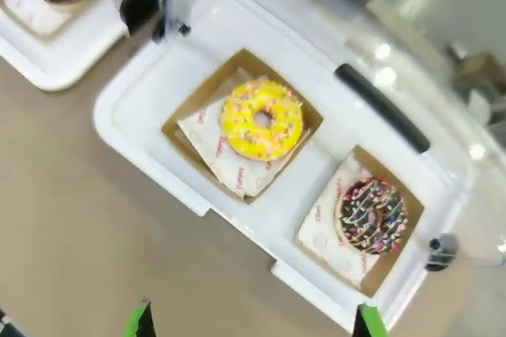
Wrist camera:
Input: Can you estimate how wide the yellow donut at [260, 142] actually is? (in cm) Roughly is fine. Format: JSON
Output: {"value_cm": 9}
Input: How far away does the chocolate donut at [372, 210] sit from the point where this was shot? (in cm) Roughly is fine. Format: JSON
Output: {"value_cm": 42}
